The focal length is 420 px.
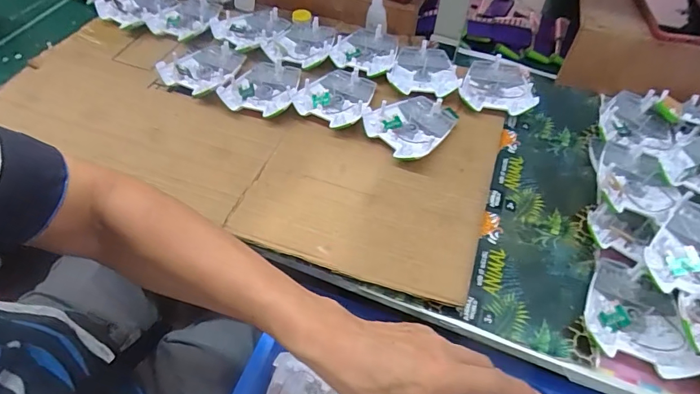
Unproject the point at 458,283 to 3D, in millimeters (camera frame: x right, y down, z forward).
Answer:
(108, 86, 424)

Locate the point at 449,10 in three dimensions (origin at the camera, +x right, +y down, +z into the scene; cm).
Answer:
(16.1, -30.2, 68.7)

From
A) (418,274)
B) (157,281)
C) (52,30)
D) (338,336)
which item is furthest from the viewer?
(52,30)

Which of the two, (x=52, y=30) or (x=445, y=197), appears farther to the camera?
(x=52, y=30)

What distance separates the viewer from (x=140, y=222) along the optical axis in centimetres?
33.5

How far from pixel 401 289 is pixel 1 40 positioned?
28.63 inches

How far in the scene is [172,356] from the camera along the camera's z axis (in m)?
0.521

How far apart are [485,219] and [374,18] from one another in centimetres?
36.0

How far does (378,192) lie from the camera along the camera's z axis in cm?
49.9

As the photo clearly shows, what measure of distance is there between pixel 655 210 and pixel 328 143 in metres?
0.368

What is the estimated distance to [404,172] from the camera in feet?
1.689

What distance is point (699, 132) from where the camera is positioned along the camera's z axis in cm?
50.6

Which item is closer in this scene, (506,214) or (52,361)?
(52,361)

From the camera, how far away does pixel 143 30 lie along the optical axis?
25.89 inches

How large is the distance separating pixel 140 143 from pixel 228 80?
13.9cm

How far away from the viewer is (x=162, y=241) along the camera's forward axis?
0.335m

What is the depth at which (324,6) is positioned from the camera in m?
0.689

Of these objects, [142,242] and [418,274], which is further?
[418,274]

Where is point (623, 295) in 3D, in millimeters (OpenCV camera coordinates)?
(278, 100, 432)

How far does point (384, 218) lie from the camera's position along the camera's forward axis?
48.0 centimetres

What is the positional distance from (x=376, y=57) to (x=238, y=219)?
317 mm

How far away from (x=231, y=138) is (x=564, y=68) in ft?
1.595

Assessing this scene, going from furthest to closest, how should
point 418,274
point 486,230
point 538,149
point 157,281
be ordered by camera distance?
point 538,149 → point 486,230 → point 418,274 → point 157,281
